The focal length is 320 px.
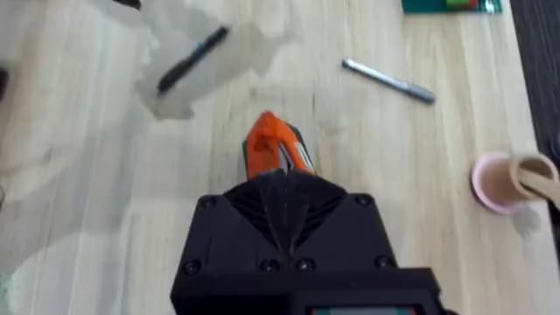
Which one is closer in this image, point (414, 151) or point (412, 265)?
point (412, 265)

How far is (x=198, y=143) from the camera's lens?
0.418 metres

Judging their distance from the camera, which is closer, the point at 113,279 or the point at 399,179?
the point at 113,279

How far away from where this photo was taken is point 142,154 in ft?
1.346

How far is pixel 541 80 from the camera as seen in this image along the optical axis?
1.494 meters

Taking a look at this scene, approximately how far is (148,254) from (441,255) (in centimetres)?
36.2

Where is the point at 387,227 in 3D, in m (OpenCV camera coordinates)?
(0.131, 0.095, 0.408)

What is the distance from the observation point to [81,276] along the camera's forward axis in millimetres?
372

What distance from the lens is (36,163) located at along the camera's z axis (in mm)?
399

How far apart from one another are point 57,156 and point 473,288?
54.7 centimetres

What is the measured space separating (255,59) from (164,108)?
0.467ft

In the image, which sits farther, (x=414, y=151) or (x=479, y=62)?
(x=479, y=62)

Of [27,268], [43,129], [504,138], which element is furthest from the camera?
[504,138]

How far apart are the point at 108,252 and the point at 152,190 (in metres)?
0.086

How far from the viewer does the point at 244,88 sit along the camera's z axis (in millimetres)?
442

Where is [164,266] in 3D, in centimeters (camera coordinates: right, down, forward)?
(-14.2, 13.5, 38.0)

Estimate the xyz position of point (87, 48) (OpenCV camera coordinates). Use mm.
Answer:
(-273, -145, 442)

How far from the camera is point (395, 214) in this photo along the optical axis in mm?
412

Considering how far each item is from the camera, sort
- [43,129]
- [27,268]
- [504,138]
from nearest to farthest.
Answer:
[27,268] → [43,129] → [504,138]

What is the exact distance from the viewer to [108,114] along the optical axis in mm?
421

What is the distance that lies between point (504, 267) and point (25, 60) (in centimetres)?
68.5

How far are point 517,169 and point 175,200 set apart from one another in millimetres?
422

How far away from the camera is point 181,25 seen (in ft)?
1.510
